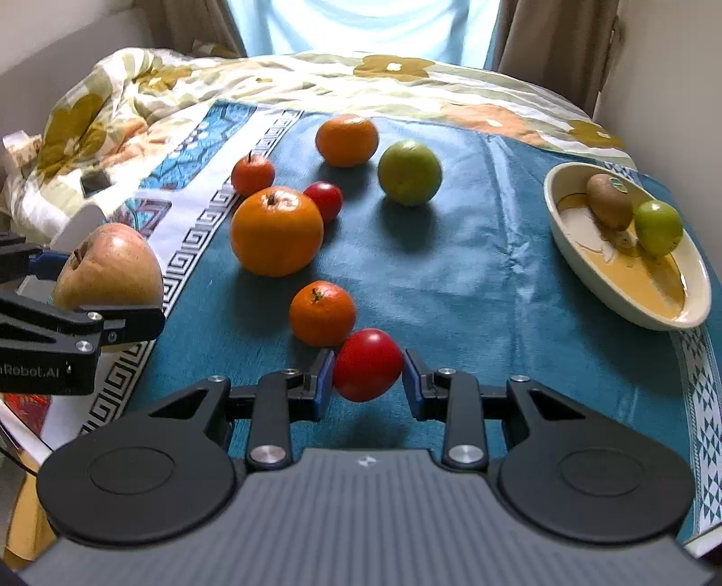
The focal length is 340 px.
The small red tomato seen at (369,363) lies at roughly 12.8 centimeters from the camera.
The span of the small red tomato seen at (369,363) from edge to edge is 2.5 centimeters.
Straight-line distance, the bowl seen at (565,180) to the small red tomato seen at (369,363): 27.6 centimeters.
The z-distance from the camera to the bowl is 27.7 centimeters.
